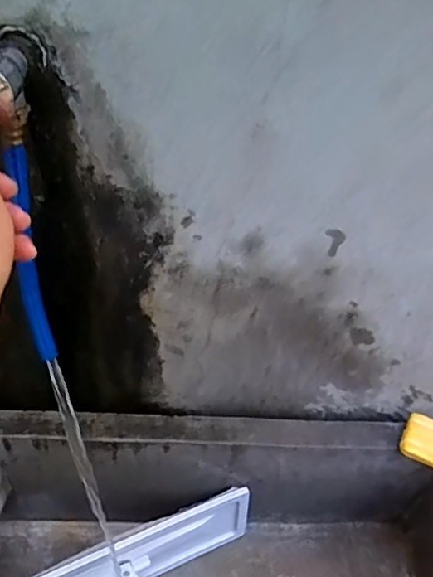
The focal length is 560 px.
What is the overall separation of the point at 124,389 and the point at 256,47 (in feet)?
1.299

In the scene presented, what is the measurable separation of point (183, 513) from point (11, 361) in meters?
0.285

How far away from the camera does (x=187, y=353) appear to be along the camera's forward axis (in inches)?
23.73

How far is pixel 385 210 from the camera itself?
50.3 centimetres

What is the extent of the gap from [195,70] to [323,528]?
62.1 centimetres

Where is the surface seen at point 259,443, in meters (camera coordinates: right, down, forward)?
(0.049, 0.179, 0.640)

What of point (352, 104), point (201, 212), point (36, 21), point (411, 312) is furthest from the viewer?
point (411, 312)

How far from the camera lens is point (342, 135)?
1.474 ft

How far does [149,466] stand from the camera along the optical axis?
2.139 ft

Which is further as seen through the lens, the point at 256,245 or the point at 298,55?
the point at 256,245

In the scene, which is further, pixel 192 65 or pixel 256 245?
pixel 256 245

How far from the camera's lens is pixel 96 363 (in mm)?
606

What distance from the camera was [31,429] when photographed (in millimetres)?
618

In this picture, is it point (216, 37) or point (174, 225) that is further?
point (174, 225)

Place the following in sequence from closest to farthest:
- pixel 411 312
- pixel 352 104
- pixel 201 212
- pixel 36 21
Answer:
pixel 36 21 → pixel 352 104 → pixel 201 212 → pixel 411 312

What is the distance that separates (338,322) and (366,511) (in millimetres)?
324

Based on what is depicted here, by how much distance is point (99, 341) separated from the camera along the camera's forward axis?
0.584 metres

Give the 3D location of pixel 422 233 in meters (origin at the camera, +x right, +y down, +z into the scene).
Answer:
(0.190, -0.051, 0.523)

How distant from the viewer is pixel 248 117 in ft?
1.413

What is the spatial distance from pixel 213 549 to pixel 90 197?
1.645ft

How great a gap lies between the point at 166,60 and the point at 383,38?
0.152 meters

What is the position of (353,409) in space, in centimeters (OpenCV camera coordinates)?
(16.8, 14.9, 68.2)

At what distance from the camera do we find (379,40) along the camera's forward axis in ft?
1.311
